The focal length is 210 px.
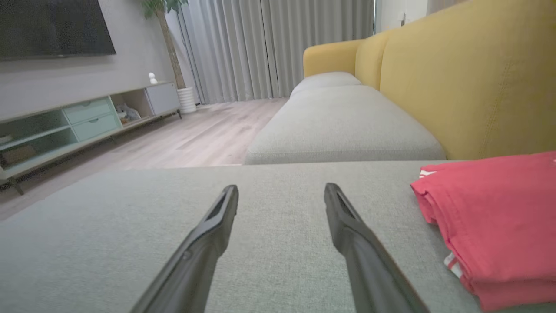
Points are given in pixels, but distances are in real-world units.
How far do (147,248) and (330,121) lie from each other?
0.589 meters

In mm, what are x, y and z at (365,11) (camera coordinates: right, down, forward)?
(1177, -2199, 2826)

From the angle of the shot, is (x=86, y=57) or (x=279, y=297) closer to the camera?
(x=279, y=297)

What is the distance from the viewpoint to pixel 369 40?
1.793m

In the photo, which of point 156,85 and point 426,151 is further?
point 156,85

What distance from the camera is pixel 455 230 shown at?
18.2cm

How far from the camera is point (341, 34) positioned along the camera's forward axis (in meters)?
3.009

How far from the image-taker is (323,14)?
9.639ft

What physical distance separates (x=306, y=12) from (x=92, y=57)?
2.679 metres

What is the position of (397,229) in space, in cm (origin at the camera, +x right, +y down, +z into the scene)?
(12.8, 6.1, 23.0)

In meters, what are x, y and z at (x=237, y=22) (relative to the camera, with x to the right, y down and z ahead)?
(-0.615, -2.289, 3.201)

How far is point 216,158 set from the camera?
4.889ft

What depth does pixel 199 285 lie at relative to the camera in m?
0.064

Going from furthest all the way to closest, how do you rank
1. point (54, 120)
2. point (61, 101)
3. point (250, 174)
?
1. point (61, 101)
2. point (54, 120)
3. point (250, 174)

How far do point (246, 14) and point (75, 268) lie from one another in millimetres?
3805

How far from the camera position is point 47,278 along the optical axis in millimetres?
231

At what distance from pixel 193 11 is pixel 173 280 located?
4.274m

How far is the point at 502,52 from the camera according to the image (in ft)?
1.271

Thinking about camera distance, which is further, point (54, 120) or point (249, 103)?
point (249, 103)

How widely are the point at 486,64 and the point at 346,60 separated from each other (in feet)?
7.340

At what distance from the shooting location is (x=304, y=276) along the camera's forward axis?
19.4 cm

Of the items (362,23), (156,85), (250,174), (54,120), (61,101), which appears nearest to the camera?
(250,174)

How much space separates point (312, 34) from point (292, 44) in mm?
317
